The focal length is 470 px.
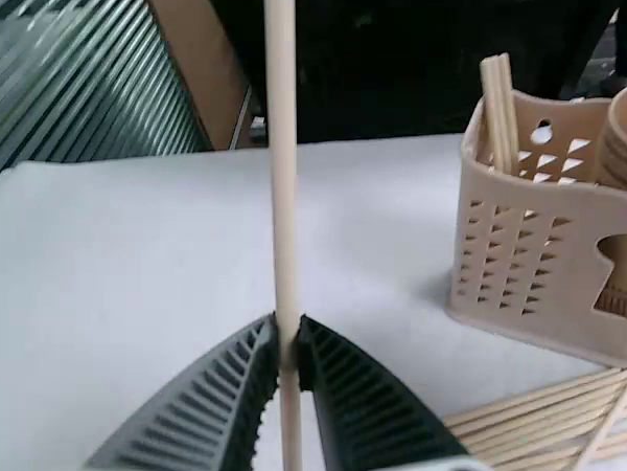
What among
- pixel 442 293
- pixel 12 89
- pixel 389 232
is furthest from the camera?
pixel 12 89

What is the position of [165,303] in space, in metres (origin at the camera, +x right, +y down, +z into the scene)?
(-0.137, 0.062, 0.436)

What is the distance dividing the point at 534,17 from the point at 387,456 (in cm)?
64.2

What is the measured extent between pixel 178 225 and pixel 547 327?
359mm

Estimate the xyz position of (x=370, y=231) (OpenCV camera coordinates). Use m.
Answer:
(0.054, -0.003, 0.450)

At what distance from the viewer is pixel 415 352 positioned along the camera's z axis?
0.36 metres

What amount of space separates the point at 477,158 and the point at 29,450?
39.4 centimetres

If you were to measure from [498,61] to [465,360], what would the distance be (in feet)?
0.68

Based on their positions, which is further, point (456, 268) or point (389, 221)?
point (389, 221)

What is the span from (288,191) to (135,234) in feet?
1.41

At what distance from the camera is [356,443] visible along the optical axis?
3.39 inches

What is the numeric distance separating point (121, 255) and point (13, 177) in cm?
25.2

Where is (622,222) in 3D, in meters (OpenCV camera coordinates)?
(0.158, -0.007, 0.243)

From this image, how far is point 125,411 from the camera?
37.1 centimetres

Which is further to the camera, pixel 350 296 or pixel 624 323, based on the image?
pixel 350 296

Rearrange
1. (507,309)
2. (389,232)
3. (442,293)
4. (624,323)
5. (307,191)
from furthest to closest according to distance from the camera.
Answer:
(307,191), (389,232), (442,293), (507,309), (624,323)

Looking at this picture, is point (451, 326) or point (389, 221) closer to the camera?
point (451, 326)

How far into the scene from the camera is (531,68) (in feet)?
2.15

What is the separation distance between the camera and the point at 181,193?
21.09 inches

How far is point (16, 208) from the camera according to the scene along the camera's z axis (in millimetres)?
569

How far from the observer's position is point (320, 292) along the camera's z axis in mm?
414

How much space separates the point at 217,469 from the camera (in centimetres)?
7.9

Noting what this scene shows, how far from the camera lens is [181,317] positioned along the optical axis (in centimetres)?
42.1
